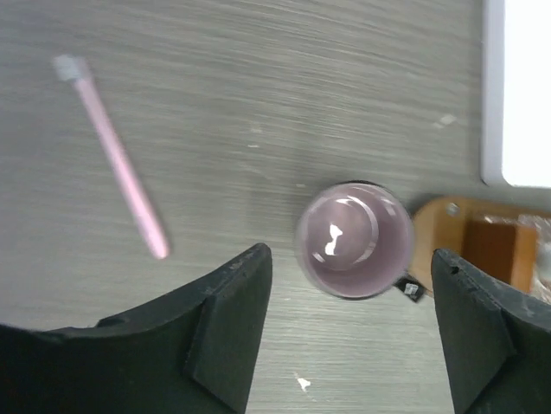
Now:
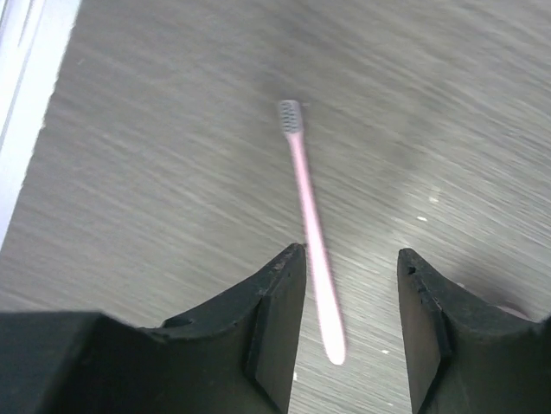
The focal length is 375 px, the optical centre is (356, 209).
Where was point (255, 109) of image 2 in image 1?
[105, 105]
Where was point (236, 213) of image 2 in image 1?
[114, 185]
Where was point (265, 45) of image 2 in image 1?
[99, 61]
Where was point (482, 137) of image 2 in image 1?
[272, 79]
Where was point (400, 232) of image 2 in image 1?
[240, 160]
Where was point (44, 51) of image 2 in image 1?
out of view
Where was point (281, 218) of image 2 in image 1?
[150, 178]
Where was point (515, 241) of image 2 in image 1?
[324, 141]
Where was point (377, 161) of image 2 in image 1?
[206, 116]
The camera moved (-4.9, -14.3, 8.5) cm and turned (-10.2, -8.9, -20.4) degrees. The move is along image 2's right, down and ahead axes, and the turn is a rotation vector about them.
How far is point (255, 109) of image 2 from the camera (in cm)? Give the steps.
In image 1: (105, 105)
Lens distortion: small
With the camera's turn undone = (105, 105) rotated by (10.2, 8.9, 20.4) degrees = (226, -32)
Disparity in y = -32 - 109 = -141 px
Pixels from centre = -32 - 209 = -241 px
Depth = (focal length × move down - pixels from centre × move ahead) / disparity = (375 × (-14.3) - (-241) × 8.5) / (-141) = (-5362.5 - (-2048.5)) / (-141) = -3314 / (-141) = 23.5 cm
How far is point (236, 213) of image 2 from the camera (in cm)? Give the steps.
In image 1: (114, 185)
Lens distortion: small
With the camera's turn undone = (114, 185) rotated by (10.2, 8.9, 20.4) degrees = (213, 51)
Disparity in y = 51 - 213 = -162 px
Pixels from centre = 51 - 209 = -158 px
Depth = (focal length × move down - pixels from centre × move ahead) / disparity = (375 × (-14.3) - (-158) × 8.5) / (-162) = (-5362.5 - (-1343)) / (-162) = -4019.5 / (-162) = 24.8 cm
